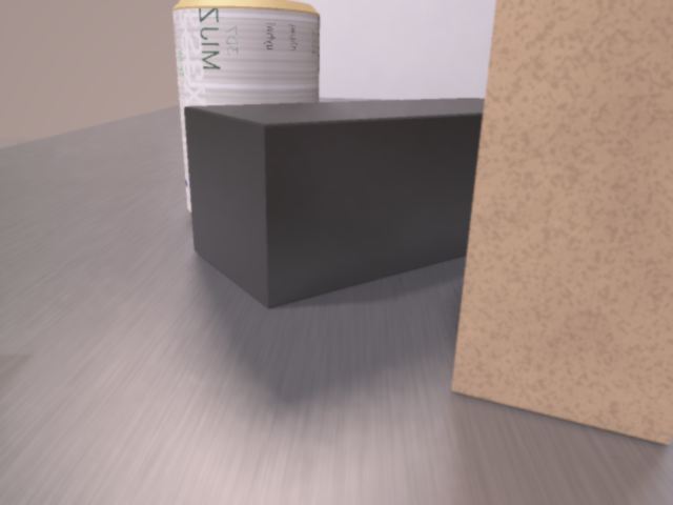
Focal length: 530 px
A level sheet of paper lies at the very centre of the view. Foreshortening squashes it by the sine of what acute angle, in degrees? 20
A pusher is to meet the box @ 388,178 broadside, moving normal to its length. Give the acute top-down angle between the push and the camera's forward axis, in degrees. 35
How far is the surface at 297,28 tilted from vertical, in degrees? 0
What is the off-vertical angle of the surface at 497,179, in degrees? 0
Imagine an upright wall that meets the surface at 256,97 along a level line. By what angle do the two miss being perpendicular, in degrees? 90
